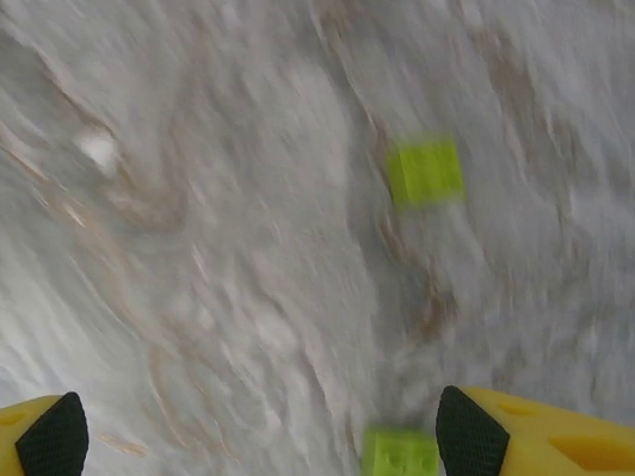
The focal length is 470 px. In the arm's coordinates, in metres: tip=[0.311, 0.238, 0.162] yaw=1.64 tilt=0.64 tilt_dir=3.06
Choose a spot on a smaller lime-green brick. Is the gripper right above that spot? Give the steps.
Smaller lime-green brick: at (400, 459)
Where the gripper would land: (226, 360)
Gap right in the picture ≈ 0.081 m
Gap up in the picture ≈ -0.048 m
Picture right, in the arm's axes = (cos(yaw), sin(yaw)) = (cos(1.64), sin(1.64)) = (-0.069, 0.998)
Picture up, in the arm's axes = (-sin(yaw), cos(yaw)) = (-0.998, -0.069)
Move = gap right × picture right + gap up × picture up = 0.081 × (-0.069, 0.998) + (-0.048) × (-0.998, -0.069) = (0.042, 0.084) m
Goal = tip + move = (0.311, 0.238) + (0.042, 0.084) = (0.353, 0.322) m
Length of the move = √(0.042² + 0.084²) = 0.094 m
Lined up (within 0.02 m)? 0.094 ≥ 0.02, so no
